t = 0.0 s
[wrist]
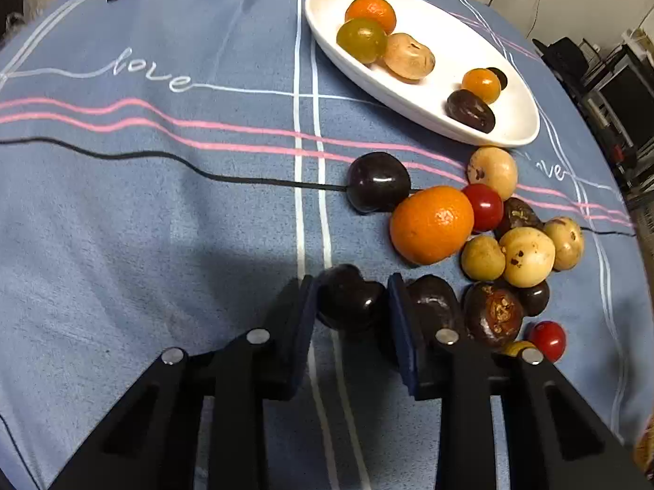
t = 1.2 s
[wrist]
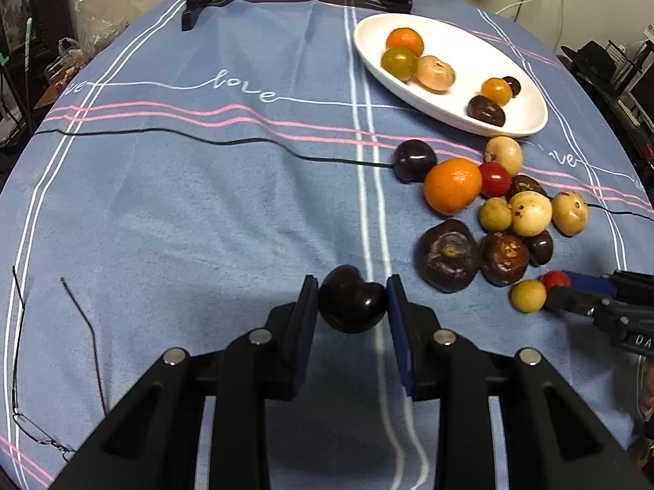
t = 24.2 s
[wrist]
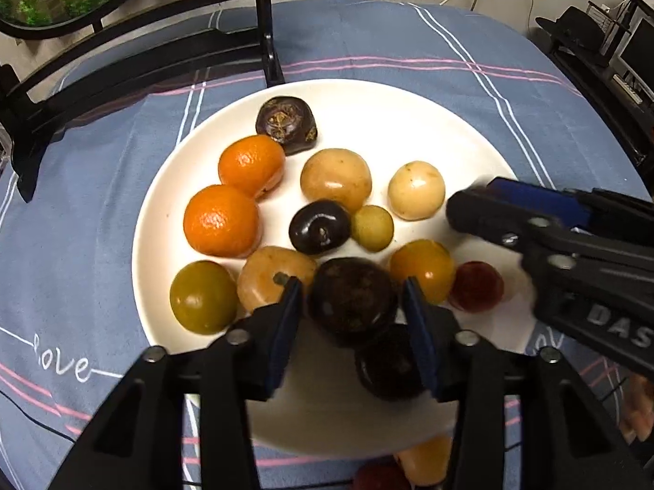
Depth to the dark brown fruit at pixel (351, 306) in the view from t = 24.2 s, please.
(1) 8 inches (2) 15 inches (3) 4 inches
(3)
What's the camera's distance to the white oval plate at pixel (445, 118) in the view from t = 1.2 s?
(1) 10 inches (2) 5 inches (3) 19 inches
(1)
